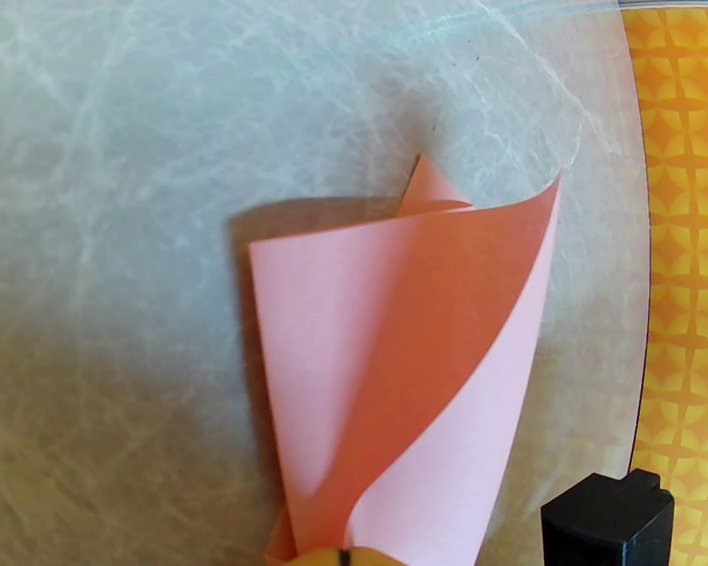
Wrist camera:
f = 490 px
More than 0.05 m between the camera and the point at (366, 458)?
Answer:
yes
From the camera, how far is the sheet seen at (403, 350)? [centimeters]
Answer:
9.4 cm
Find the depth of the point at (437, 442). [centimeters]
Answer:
9.2 cm
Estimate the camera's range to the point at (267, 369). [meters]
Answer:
0.082 m
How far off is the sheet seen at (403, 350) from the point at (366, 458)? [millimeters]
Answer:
22 mm
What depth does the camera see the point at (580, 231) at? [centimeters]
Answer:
22.5 cm
